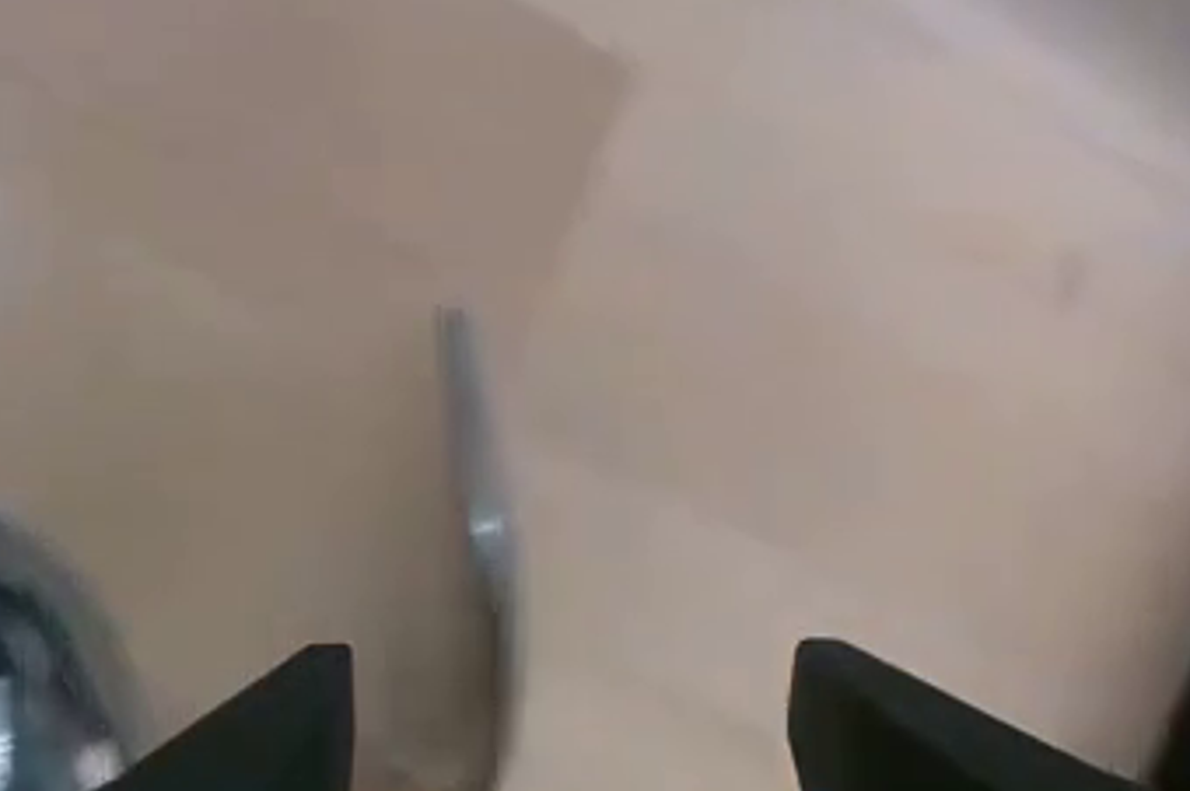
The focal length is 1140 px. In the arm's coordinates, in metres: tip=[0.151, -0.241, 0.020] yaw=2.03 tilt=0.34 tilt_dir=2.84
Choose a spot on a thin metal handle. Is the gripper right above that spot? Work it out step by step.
Thin metal handle: pixel (491, 540)
Going straight down, the gripper lands at: (519, 638)
Offset right in the picture ≈ -0.003 m
Offset up in the picture ≈ 0.012 m
Picture right, in the arm's axes = (cos(yaw), sin(yaw)) = (cos(2.03), sin(2.03)) = (-0.443, 0.896)
Picture up, in the arm's axes = (-sin(yaw), cos(yaw)) = (-0.896, -0.443)
Move = offset right * picture right + offset up * picture up = -0.003 * (-0.443, 0.896) + 0.012 * (-0.896, -0.443) = (-0.009, -0.008) m
New position = tip + move = (0.151, -0.241) + (-0.009, -0.008) = (0.142, -0.249) m
Length of the move = sqrt((-0.009)^2 + (-0.008)^2) = 0.012 m
Lined up (within 0.02 m)? 0.012 < 0.02, so yes
